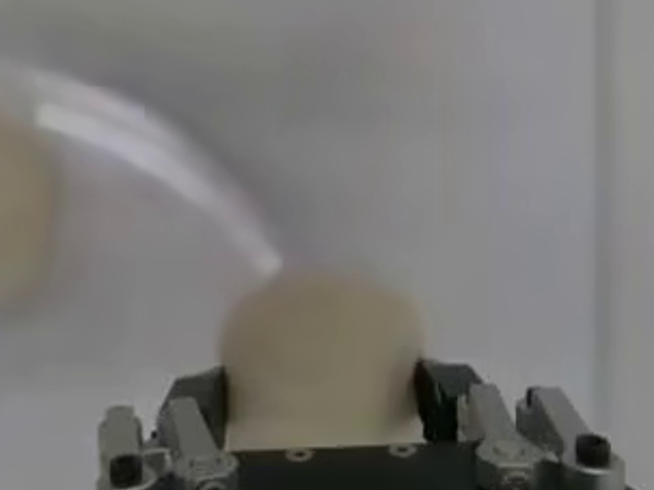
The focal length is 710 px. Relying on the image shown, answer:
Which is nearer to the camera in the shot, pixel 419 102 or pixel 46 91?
pixel 46 91

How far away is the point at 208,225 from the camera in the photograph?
29.1cm

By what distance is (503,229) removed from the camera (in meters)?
0.360

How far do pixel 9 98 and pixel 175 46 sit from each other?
0.071 meters

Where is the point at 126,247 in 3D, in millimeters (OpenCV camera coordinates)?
(-79, 1, 277)

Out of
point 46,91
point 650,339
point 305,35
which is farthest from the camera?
point 650,339

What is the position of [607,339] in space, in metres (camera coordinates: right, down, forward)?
(0.148, 0.050, 0.385)

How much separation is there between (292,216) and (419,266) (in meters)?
0.070

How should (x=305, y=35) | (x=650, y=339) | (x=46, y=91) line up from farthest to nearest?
(x=650, y=339), (x=305, y=35), (x=46, y=91)

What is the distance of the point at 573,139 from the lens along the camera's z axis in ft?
1.245

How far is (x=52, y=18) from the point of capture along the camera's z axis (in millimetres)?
270

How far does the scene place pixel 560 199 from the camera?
1.229 ft

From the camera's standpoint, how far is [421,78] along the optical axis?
1.130 ft

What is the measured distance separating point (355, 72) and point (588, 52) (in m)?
0.140

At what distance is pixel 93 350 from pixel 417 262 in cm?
15.2

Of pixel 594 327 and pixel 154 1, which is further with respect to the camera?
pixel 594 327

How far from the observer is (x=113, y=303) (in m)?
0.275

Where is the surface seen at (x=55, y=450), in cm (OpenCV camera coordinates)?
(-10.3, 7.7, 26.5)

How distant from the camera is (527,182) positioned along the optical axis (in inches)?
14.44

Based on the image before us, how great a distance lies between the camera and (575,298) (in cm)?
37.6

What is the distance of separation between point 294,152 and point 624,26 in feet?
0.695

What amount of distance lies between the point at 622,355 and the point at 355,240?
0.566 ft

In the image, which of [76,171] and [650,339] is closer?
[76,171]
